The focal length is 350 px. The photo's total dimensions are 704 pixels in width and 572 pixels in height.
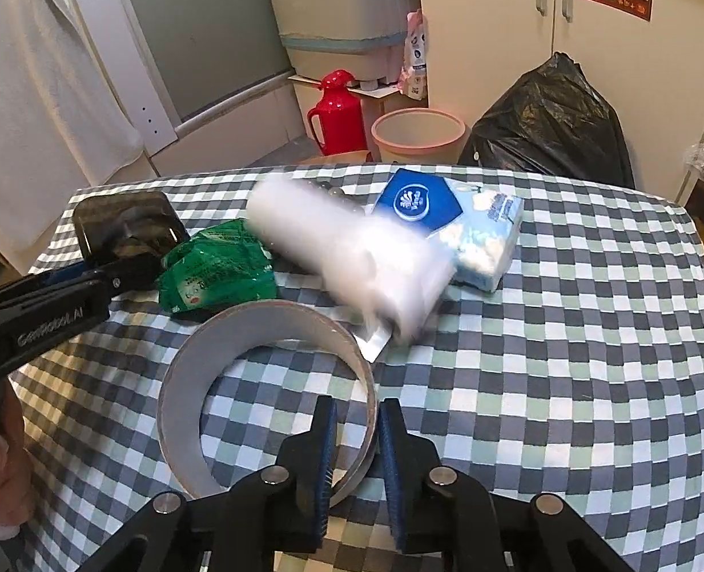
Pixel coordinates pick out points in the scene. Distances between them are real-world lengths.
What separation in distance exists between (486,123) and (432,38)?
30.5cm

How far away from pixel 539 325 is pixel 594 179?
0.525 metres

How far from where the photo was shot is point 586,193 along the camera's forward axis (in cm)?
18.3

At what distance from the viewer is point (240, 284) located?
0.543 feet

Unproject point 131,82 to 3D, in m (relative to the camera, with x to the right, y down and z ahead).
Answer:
(-0.681, -0.654, 0.807)

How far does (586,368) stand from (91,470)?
9.54 inches

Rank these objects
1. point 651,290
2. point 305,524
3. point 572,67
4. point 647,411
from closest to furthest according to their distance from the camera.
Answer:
point 305,524 < point 647,411 < point 651,290 < point 572,67

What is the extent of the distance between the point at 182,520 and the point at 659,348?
0.194 metres

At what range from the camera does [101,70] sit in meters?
0.707

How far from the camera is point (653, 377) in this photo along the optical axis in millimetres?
111

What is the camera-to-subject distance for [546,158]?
1.779 ft

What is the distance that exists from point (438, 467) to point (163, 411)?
10.7 centimetres

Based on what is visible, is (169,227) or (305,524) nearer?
(305,524)

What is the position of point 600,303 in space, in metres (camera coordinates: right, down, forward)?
(0.121, 0.006, 0.141)

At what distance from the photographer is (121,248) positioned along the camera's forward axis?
16.0cm

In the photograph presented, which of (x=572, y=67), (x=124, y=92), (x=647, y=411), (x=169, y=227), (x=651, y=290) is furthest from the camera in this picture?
(x=124, y=92)

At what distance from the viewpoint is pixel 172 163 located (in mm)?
1080

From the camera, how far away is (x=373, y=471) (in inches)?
4.62

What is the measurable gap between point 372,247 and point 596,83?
676mm

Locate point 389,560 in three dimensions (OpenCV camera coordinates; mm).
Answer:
(13, 95, 95)

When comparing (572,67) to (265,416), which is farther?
(572,67)

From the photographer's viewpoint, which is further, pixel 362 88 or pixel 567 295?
pixel 362 88

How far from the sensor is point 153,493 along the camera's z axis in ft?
0.392
